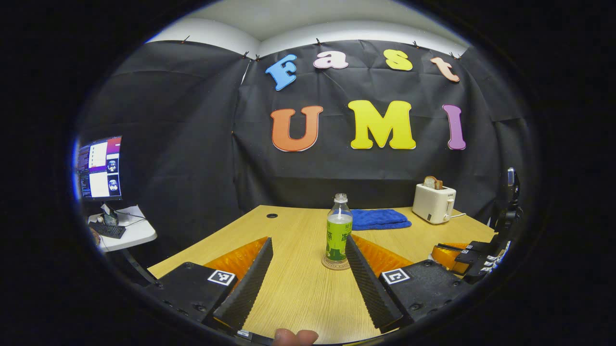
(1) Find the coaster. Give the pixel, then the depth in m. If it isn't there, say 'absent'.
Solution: (336,264), 0.30 m
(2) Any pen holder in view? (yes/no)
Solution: No.
